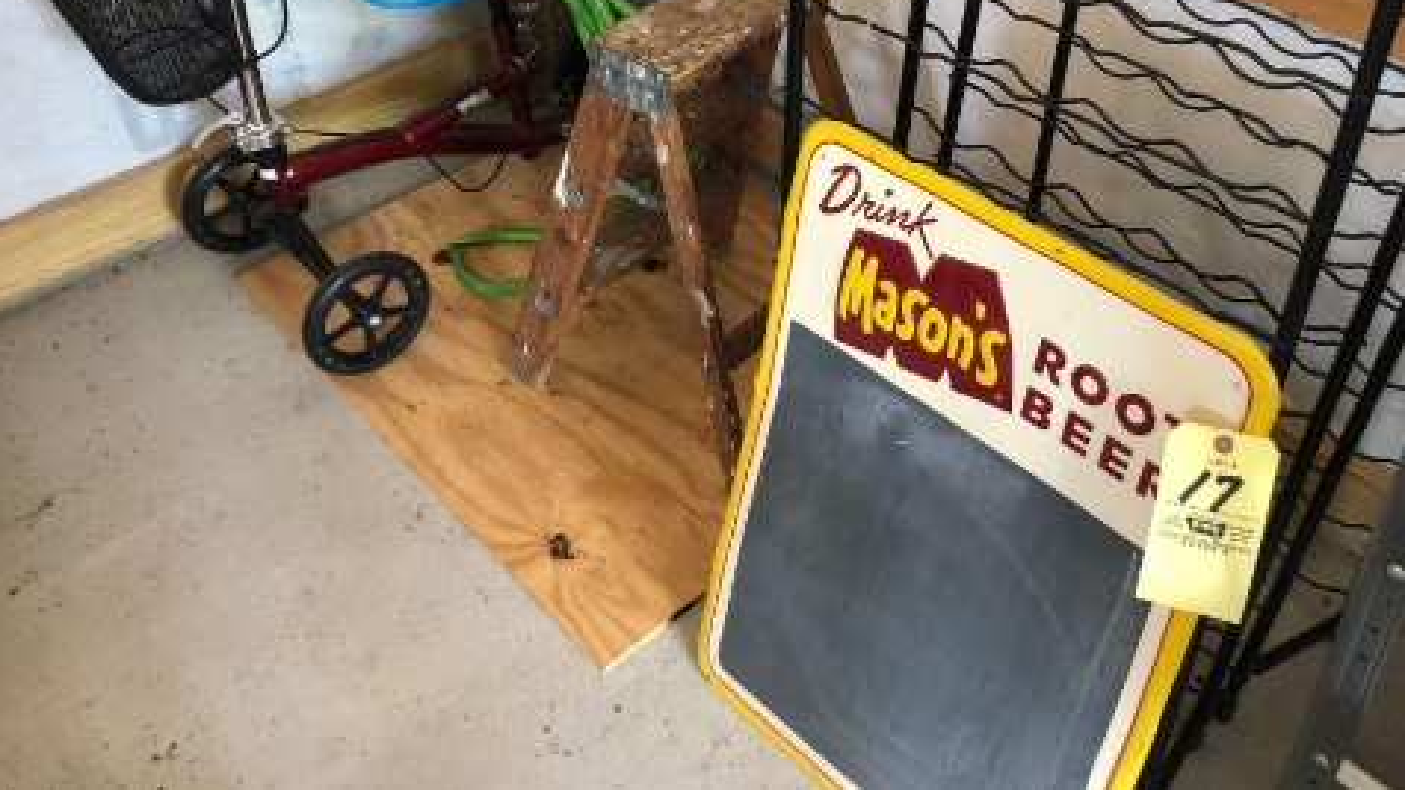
Query: In this picture, how far from the camera is the wooden step ladder? Give it in centimetres. A rough figure will do. Don't use digits.
Result: one hundred seventy-nine centimetres
Query: Which lies at the greater depth: the yellow auction tag at (1208, 519) or the plywood sheet on floor?
Result: the plywood sheet on floor
Query: How far is the yellow auction tag at (1208, 519) from point (850, 421)? Give it in centimetres. A rough figure will do. Don't use digits.
Result: thirty-eight centimetres
Query: If you measured straight from the wooden step ladder at (678, 146) to the plywood sheet on floor at (554, 436) with a ruler, what would you get? Give it in centimetres. A rough figure will do. Don't use digits.
Result: forty-six centimetres
